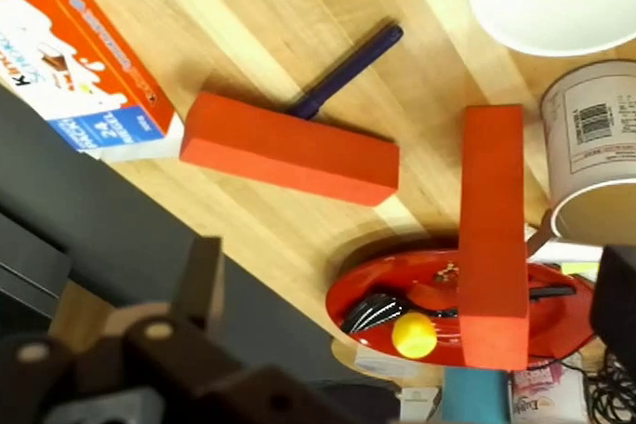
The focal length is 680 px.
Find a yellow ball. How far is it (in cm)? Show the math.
Position in the image: (413, 336)
Edges: (393, 346), (434, 326)
Size in the image = √((434 - 393)² + (346 - 326)²) = 46 px
True size ≈ 4.6 cm
Depth = focal length × true size / size in the image = 680 × 4.6 / 46 = 68.0 cm
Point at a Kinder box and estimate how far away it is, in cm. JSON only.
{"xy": [45, 15], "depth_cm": 39.6}
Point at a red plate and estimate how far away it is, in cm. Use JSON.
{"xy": [556, 325], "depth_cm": 65.2}
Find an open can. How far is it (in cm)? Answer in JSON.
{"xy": [611, 125], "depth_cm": 37.3}
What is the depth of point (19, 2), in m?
0.390
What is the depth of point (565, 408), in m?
0.687
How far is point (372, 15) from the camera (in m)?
0.396
